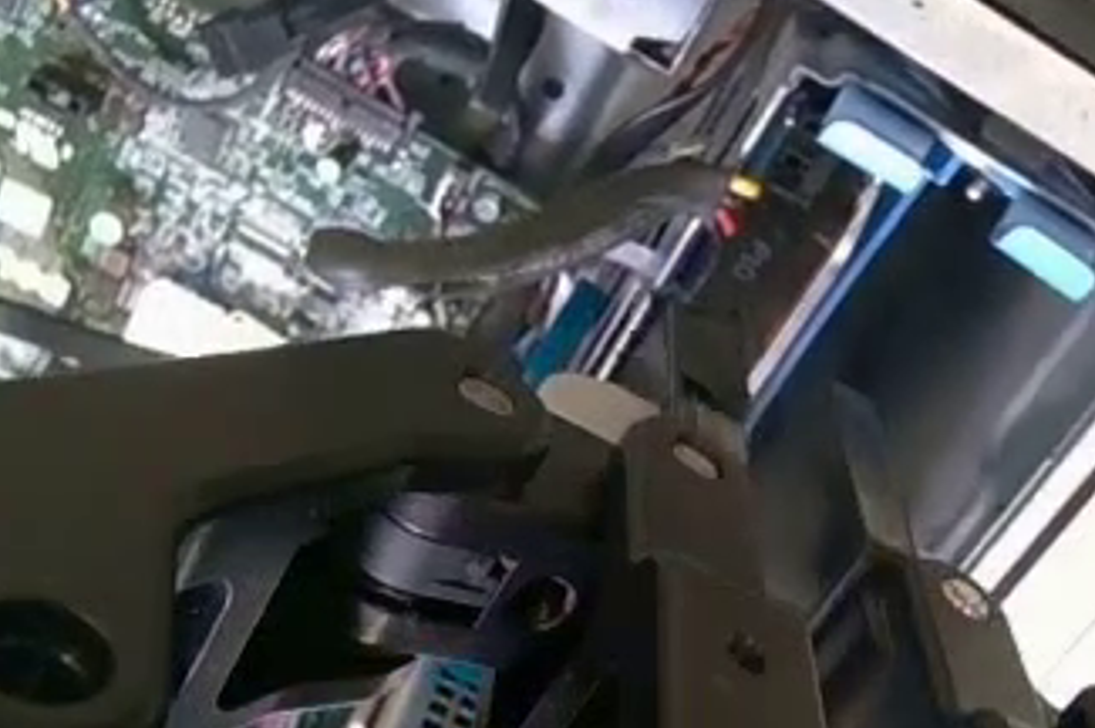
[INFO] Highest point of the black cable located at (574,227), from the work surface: 0.19 metres
